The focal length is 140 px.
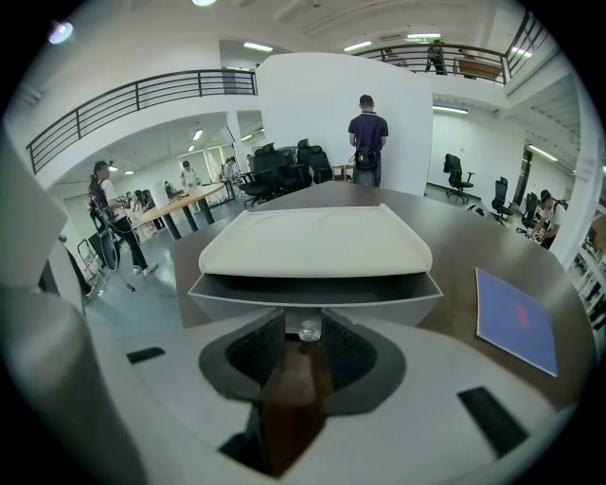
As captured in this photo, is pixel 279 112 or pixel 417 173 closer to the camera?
pixel 417 173

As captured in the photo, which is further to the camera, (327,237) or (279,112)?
(279,112)

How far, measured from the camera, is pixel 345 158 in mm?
2496

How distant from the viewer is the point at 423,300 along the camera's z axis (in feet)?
0.313

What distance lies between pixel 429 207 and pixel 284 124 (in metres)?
3.867

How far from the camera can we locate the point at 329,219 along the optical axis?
0.200 metres

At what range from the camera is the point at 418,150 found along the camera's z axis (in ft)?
5.345

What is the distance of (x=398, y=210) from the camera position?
39.2 centimetres

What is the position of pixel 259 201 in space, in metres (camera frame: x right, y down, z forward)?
(-0.965, -0.893, 3.148)

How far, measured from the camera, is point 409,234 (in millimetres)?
144

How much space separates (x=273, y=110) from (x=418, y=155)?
139.58 inches

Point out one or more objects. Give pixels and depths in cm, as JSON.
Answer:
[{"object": "person", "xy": [367, 131], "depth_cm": 138.5}]

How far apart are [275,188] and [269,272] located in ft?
8.352

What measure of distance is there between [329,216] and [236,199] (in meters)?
4.205

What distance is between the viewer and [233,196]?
12.503 feet

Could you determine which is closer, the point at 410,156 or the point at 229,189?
the point at 410,156

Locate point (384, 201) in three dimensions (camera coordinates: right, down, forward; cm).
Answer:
(30.4, -14.2, 46.9)

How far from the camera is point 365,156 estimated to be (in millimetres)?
1550
